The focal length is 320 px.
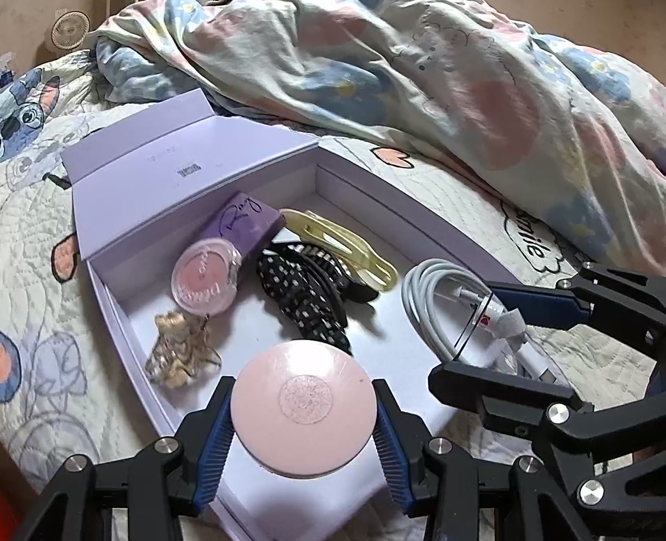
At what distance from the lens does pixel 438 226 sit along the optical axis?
228 millimetres

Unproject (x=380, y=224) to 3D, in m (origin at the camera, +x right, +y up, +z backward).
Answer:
(0.041, 0.040, -0.273)

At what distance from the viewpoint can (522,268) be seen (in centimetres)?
29.8

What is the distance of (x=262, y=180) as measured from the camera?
0.26m

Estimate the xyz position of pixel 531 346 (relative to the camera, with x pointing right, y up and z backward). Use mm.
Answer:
(88, -30, -116)

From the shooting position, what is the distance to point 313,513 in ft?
0.45

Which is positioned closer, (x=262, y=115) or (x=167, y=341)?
(x=167, y=341)

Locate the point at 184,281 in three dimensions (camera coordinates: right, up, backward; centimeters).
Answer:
(-10.2, -0.6, -20.2)

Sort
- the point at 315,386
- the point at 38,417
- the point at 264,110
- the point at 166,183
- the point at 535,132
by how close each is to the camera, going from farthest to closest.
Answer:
the point at 264,110 → the point at 535,132 → the point at 166,183 → the point at 38,417 → the point at 315,386

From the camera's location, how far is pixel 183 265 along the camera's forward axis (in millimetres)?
208

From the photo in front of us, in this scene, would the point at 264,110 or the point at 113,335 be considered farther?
the point at 264,110

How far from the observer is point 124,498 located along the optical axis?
5.1 centimetres

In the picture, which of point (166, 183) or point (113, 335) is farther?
point (166, 183)

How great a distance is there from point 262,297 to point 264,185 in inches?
3.92

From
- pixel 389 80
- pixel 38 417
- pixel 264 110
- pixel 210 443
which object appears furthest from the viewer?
pixel 264 110

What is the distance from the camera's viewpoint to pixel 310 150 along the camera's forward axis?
275 mm

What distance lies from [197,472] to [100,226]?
220 mm

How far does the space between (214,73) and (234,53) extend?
0.165ft

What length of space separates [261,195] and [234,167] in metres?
0.04

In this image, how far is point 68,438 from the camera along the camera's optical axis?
0.409 feet

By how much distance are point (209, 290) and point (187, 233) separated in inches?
2.47

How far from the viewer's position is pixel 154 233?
0.680ft

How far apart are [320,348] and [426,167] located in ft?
1.13
